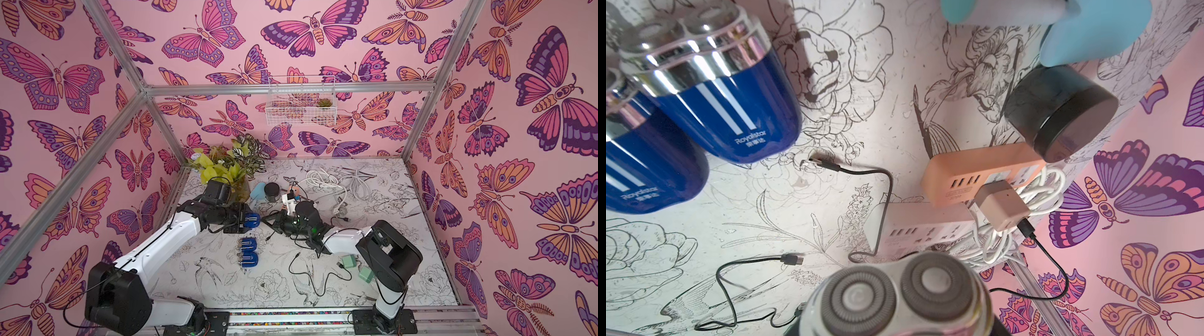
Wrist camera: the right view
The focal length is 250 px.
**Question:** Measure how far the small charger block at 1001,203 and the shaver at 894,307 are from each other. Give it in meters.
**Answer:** 0.233 meters

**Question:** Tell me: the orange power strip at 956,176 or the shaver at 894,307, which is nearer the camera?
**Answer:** the shaver

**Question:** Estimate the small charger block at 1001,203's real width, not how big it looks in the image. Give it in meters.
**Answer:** 0.045 meters

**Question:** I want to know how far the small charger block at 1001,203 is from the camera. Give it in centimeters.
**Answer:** 27.0 centimeters

